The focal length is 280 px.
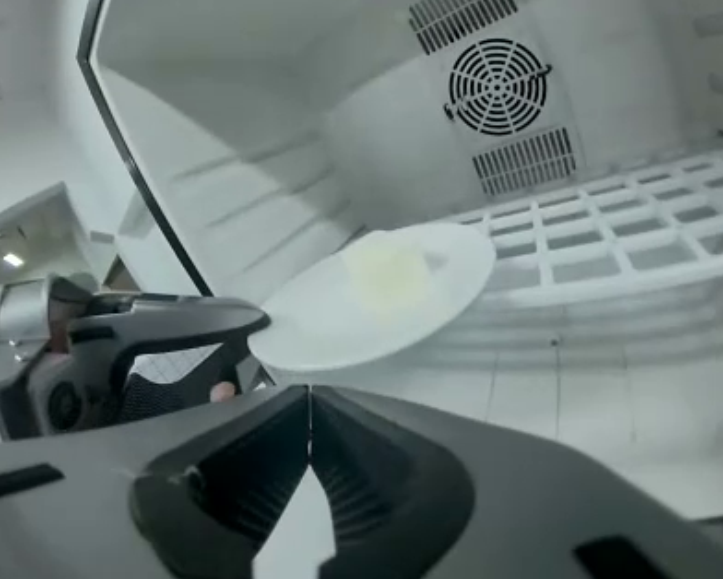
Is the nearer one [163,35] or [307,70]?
[163,35]

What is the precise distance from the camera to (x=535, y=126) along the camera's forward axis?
19.7 cm

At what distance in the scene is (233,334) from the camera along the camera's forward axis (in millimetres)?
132

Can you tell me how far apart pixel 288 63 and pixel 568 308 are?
40.1cm

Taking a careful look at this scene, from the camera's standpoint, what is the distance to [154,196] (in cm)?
14.3

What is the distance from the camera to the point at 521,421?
23.0cm

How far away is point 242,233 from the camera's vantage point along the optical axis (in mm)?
189

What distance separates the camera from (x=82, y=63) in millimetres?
96

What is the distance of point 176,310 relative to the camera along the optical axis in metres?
0.12

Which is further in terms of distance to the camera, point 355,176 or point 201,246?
point 355,176

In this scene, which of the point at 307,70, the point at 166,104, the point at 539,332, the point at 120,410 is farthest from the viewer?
the point at 539,332

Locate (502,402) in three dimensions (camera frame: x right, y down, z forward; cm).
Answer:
(13.4, 10.7, 25.3)

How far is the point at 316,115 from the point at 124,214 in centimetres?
187.5

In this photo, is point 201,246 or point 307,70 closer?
point 201,246

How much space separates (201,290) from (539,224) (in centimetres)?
22.8

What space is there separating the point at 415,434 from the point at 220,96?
0.814 ft

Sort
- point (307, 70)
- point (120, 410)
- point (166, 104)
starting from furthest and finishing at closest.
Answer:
point (307, 70) → point (166, 104) → point (120, 410)

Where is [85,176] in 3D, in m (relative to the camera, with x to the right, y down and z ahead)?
(-2.171, -0.858, 1.446)

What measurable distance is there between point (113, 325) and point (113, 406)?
0.04 meters

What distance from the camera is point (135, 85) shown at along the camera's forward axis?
4.65 inches

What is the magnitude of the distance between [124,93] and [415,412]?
0.779 ft

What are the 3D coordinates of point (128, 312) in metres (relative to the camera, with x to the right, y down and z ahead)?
(-0.113, 0.015, 0.108)

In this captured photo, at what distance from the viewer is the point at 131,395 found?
0.377 feet
